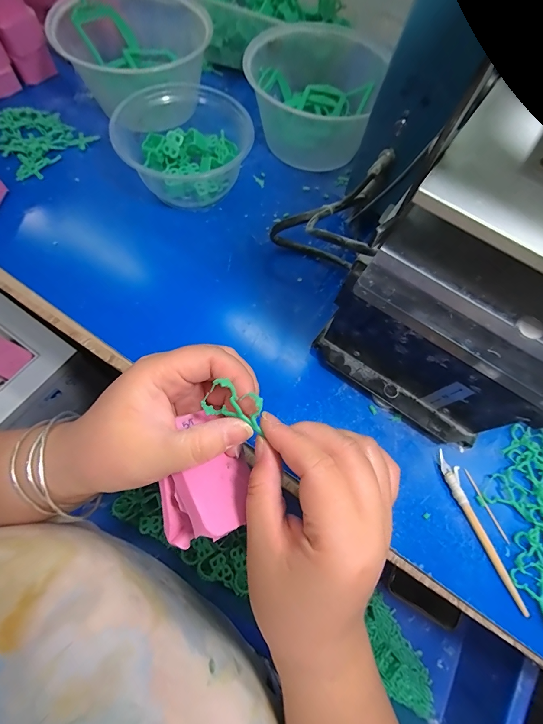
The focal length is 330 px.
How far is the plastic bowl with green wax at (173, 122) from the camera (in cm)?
34.2
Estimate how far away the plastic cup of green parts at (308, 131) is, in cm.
38.9
